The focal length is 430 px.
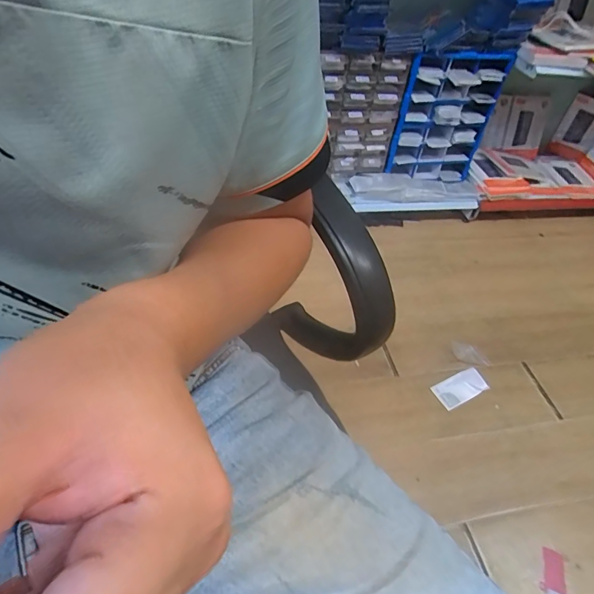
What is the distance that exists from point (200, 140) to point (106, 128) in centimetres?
4.6

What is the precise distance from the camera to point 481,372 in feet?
3.90

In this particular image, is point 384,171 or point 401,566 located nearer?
point 401,566

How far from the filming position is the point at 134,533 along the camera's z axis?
0.324 ft

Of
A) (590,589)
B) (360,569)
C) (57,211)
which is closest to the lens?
(57,211)

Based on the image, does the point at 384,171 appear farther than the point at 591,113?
No

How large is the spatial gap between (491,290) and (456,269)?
14.0 centimetres

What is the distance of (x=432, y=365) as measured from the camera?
1.22 meters

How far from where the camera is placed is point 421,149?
64.21 inches

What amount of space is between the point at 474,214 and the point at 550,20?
0.83 metres

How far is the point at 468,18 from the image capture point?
4.602 ft

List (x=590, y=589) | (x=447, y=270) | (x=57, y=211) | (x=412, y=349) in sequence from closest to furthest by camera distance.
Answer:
1. (x=57, y=211)
2. (x=590, y=589)
3. (x=412, y=349)
4. (x=447, y=270)

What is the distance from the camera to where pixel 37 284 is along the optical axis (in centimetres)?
23.2

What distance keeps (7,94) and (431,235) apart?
1606mm

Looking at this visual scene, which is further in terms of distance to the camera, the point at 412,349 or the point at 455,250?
the point at 455,250

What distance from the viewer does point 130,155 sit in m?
0.20

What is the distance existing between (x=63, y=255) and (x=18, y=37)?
0.330ft

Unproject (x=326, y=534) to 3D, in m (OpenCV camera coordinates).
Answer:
(0.023, 0.187, 0.338)

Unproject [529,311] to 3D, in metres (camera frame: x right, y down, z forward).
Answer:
(0.714, 0.043, 1.323)

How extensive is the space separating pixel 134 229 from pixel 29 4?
0.326 ft

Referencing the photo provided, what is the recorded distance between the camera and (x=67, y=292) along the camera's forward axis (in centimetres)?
24.4

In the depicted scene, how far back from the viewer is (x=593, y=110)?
2.01 meters

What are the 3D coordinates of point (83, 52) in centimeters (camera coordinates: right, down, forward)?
(-8.6, -9.8, 17.3)
